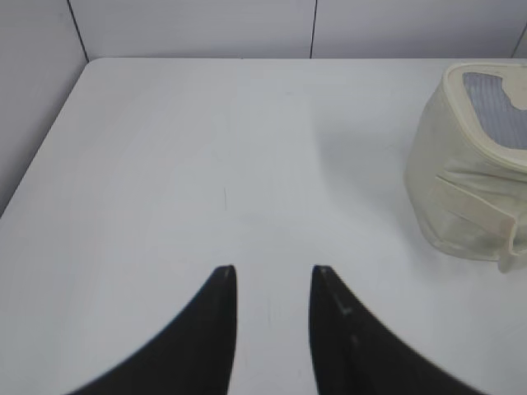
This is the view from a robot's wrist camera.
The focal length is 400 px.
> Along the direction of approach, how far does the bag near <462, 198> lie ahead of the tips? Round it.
~24 centimeters
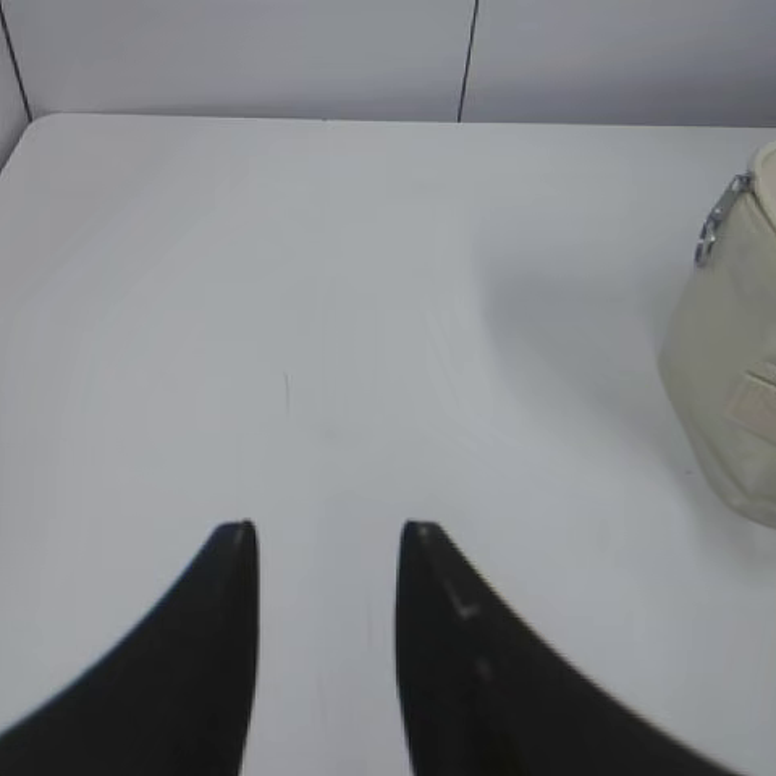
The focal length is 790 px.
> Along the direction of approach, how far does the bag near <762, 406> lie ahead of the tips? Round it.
~24 centimeters
